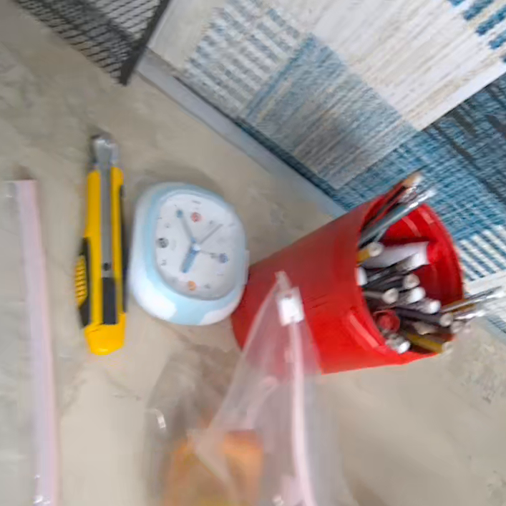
Quick one: is the clock under 4.8 cm wide? True or false?
false
Tell me the distance between the camera and the clock. Answer in cm. Just the number.
36.9
